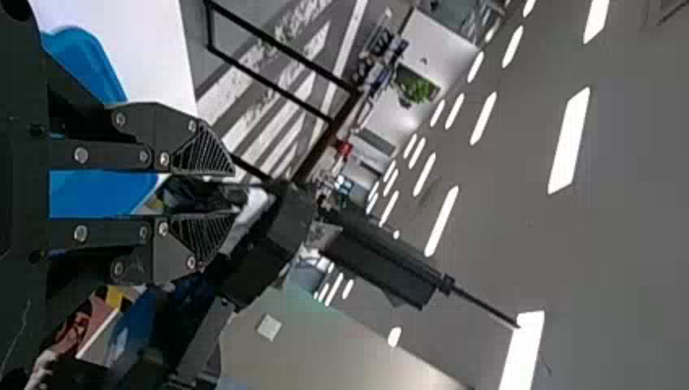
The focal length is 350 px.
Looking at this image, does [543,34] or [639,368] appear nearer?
[639,368]

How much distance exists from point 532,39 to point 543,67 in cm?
155.7

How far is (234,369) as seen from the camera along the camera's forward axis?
2.28m

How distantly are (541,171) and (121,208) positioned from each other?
3.87m

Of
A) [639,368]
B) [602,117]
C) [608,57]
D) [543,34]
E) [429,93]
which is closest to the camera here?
[639,368]

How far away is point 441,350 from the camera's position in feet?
11.58

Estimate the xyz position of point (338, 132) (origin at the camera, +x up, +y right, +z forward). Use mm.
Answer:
(306, -31, 1757)

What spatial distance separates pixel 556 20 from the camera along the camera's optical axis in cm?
557.8

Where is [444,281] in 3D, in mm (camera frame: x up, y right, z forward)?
(-492, 553, 1954)

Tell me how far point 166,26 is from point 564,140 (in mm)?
3768

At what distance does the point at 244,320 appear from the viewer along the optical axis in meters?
2.44

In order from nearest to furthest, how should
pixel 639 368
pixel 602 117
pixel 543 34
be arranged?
pixel 639 368 < pixel 602 117 < pixel 543 34

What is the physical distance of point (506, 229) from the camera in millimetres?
3616

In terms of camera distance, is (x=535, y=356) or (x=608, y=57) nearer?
(x=535, y=356)

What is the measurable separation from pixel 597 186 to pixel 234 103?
2.96 meters

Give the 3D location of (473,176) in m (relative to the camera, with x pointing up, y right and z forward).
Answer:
(0.257, 1.896, 5.175)

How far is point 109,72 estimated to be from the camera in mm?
362

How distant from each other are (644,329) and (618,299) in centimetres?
24.2

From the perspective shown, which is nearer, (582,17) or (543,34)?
(582,17)

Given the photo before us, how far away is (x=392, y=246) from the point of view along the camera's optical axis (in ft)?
6.65

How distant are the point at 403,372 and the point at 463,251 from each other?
6.793ft

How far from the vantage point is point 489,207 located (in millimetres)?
4211

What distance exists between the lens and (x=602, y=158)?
2.81 meters
